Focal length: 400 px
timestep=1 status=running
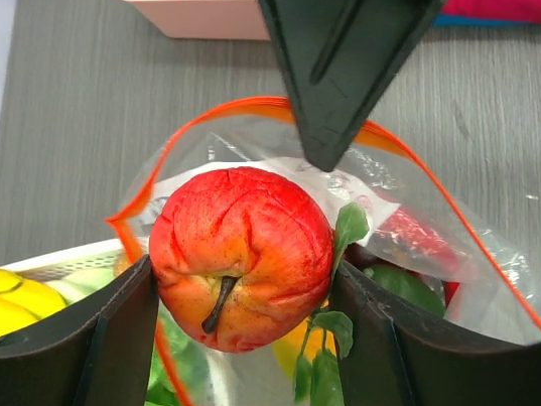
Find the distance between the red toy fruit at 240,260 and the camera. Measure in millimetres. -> 118
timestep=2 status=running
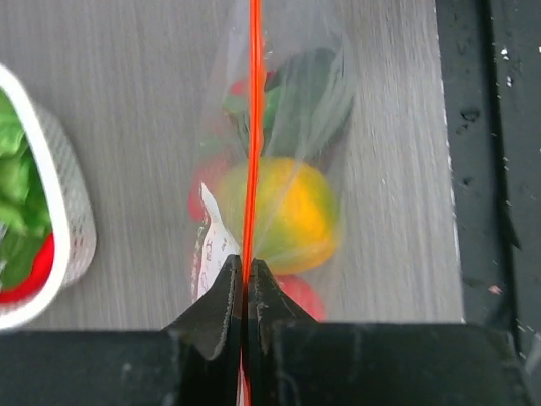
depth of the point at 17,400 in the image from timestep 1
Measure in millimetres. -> 54
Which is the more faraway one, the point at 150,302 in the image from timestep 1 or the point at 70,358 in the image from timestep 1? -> point at 150,302 in the image from timestep 1
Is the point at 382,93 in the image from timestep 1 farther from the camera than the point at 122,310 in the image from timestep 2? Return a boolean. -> false
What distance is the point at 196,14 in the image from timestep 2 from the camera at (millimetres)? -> 392
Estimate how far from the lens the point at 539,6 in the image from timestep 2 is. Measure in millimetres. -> 341
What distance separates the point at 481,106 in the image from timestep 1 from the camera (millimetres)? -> 360
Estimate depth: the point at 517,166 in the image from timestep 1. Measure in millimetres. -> 344
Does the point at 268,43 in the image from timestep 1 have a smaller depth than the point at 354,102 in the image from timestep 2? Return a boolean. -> false
